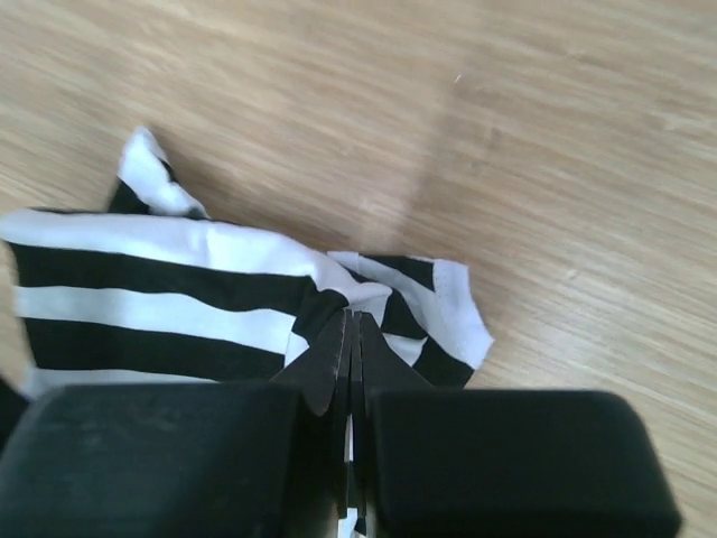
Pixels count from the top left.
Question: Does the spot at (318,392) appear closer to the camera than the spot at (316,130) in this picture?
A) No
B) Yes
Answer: B)

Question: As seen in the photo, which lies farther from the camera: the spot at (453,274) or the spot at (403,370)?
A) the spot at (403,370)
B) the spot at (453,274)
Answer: B)

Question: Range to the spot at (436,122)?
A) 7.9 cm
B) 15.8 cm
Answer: B)

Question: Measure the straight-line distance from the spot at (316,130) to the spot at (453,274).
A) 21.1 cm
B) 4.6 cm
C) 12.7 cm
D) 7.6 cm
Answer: D)

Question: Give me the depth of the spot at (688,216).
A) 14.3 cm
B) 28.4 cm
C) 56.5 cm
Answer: A)

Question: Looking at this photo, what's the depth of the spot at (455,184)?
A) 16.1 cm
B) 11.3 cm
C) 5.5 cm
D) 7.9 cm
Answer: A)

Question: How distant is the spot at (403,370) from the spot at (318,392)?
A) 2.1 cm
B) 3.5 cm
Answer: A)

